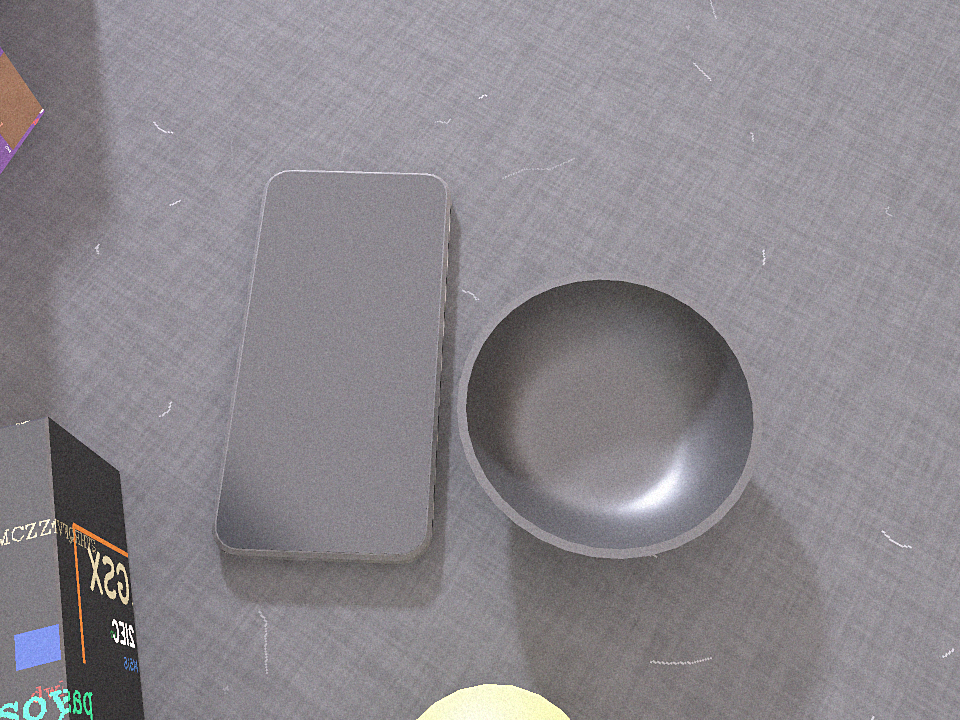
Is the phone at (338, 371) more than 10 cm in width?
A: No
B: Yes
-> A
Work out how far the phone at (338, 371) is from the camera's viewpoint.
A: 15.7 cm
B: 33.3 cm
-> B
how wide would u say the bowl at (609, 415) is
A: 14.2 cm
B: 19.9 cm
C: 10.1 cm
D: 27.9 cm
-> C
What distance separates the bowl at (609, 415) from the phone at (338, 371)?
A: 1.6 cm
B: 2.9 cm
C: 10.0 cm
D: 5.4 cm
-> C
